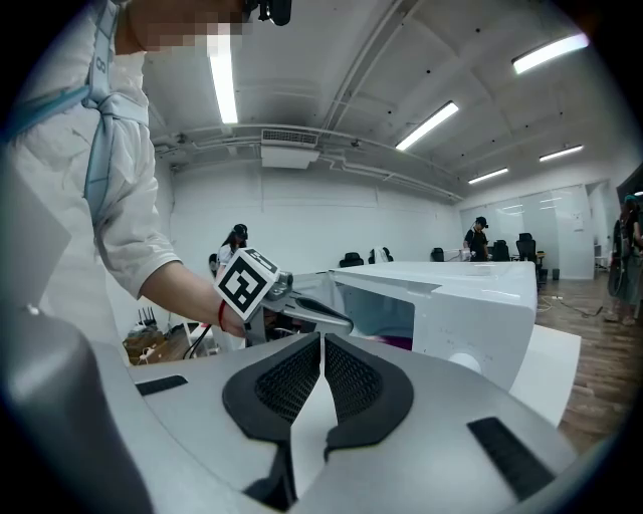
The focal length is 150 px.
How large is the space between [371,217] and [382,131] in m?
1.819

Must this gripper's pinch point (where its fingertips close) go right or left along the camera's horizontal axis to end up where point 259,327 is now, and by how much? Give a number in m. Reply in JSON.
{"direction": "left", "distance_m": 0.070}

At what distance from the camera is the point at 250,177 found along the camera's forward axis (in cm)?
251.8

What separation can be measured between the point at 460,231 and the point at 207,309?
6.545 m

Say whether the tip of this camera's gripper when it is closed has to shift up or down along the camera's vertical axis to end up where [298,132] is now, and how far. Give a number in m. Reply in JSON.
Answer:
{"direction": "up", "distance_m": 1.947}

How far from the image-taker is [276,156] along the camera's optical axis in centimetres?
219.6

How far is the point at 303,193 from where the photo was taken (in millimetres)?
2797

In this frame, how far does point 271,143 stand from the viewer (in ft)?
6.364

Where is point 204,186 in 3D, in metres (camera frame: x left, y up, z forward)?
(2.208, 1.341, 2.275)

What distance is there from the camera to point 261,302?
0.171 m

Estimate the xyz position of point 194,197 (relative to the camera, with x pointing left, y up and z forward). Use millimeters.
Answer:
(2380, 1125, 2227)

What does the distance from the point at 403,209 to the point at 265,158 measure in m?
3.269

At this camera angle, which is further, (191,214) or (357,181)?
(357,181)

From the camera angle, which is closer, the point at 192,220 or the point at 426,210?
the point at 192,220

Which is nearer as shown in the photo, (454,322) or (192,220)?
(454,322)

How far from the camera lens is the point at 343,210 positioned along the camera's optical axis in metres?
3.008

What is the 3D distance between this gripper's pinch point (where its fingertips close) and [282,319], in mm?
98

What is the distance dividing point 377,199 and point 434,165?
1.757 metres

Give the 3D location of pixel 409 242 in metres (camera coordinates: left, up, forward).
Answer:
(-2.178, 0.375, 3.470)

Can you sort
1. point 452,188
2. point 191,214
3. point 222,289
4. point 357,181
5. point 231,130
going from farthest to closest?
point 452,188, point 357,181, point 191,214, point 231,130, point 222,289

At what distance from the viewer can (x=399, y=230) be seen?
338.7 cm

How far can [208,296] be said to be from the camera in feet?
0.624

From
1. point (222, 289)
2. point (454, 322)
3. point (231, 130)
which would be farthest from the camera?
point (231, 130)

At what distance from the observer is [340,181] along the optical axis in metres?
3.004

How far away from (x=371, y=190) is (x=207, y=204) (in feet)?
11.115

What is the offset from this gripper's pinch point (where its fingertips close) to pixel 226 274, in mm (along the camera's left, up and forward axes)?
(116, 31, 69)

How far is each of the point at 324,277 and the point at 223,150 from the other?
133.11 inches
